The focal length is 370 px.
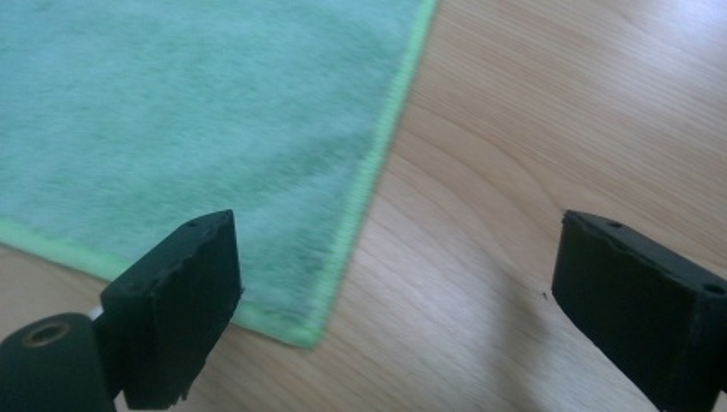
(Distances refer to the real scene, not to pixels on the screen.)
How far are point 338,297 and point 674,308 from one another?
79 millimetres

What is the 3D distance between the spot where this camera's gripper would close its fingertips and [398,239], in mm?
10

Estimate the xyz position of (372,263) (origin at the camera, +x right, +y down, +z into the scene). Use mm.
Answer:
(3, 18, 117)

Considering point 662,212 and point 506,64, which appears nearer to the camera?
point 662,212

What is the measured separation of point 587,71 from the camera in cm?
15.1

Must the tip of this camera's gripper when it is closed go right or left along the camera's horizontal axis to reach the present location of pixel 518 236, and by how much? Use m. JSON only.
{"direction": "right", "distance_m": 0.042}

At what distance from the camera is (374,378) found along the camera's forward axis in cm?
10.3

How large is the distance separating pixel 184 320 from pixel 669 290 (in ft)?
0.274

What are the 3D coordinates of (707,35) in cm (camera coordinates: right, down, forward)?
(14.7, -7.3, 15.9)

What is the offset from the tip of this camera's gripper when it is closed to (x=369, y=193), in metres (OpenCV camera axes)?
(-0.007, -0.011, 0.016)

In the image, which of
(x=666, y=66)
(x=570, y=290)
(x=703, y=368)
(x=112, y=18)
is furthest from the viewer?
(x=112, y=18)

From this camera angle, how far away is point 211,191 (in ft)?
0.425

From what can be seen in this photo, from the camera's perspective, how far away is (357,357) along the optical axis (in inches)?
4.15

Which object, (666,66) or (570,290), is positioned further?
(666,66)

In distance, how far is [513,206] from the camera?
0.125m

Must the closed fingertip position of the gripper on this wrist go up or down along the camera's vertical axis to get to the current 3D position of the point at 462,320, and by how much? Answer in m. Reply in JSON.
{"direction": "down", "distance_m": 0.027}

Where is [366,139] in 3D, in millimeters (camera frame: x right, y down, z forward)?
(1, -24, 138)

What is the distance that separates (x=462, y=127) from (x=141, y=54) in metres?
0.140

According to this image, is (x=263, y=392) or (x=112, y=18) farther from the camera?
(x=112, y=18)

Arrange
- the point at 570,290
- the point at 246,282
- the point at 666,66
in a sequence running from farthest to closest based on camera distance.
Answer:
1. the point at 666,66
2. the point at 246,282
3. the point at 570,290

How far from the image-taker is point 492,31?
16.3 cm

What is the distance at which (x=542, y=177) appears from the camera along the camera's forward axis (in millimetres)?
130

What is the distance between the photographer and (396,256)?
118 mm

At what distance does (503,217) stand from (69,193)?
5.92 inches

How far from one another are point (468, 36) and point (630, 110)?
0.070m

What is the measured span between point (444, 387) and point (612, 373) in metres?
0.047

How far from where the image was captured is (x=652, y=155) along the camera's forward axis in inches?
5.23
